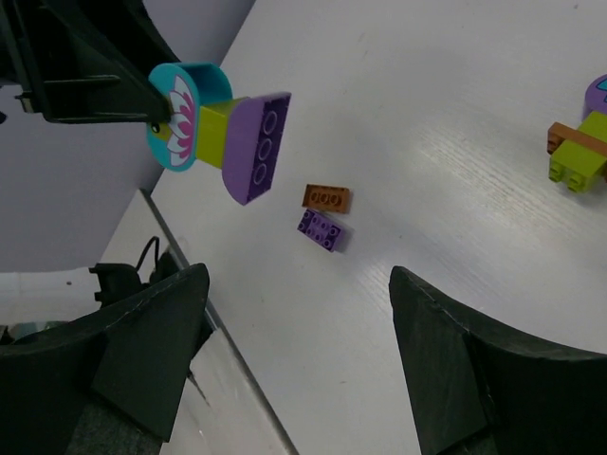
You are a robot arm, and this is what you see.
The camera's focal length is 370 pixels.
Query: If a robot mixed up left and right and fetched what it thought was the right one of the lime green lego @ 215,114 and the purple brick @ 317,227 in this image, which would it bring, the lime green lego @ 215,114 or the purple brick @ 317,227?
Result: The lime green lego.
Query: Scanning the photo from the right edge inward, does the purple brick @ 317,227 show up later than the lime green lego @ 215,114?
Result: No.
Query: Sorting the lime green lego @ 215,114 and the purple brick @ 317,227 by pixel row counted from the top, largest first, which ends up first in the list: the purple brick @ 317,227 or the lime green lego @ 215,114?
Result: The purple brick.
